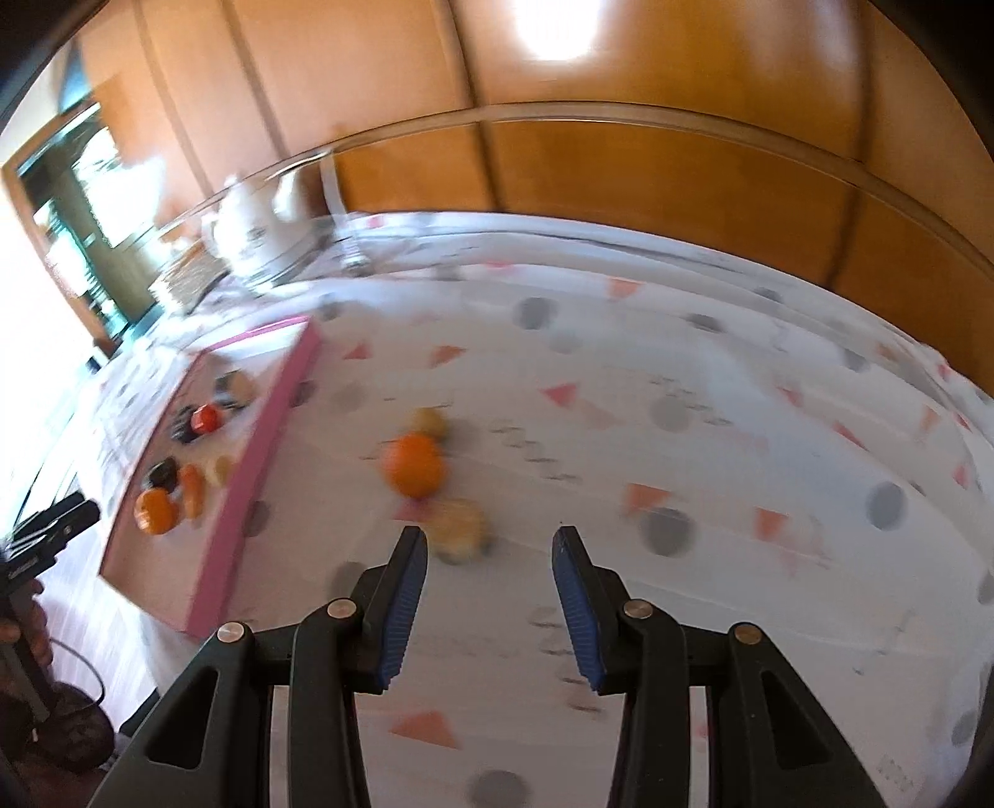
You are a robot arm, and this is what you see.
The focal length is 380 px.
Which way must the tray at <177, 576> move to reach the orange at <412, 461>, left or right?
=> Right
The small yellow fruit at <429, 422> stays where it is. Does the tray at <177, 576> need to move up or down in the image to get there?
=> Up
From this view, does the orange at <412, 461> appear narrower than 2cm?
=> Nope
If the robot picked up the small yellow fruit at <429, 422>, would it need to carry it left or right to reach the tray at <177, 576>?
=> Left
